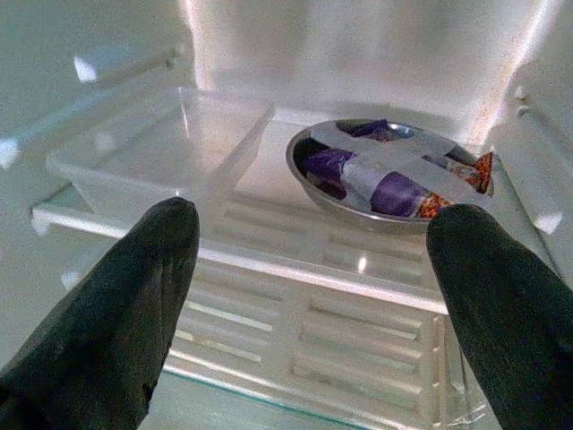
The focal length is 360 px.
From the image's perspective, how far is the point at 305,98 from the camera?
412mm

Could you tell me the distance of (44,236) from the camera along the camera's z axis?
0.913 feet

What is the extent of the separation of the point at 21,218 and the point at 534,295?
30.1cm

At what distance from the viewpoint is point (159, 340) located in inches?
2.97

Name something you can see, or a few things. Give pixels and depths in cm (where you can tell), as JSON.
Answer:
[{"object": "bowl", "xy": [389, 171], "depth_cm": 26.1}, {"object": "container", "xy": [171, 144]}]

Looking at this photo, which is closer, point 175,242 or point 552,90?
point 175,242

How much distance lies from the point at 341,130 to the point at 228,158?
0.346 feet

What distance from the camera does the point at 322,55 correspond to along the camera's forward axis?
38.1cm

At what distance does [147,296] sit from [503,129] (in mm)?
391

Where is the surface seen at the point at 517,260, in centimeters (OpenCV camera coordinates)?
(4.6, 0.9, 7.1)

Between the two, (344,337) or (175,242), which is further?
(344,337)

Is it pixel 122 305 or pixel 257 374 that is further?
pixel 257 374

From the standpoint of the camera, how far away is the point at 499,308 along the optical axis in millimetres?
70

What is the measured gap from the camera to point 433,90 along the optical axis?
1.199ft

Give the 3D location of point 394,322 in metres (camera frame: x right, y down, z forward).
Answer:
(0.113, 0.115, 0.378)

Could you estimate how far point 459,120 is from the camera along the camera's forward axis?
37.5 cm

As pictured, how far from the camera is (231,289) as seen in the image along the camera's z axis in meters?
0.401
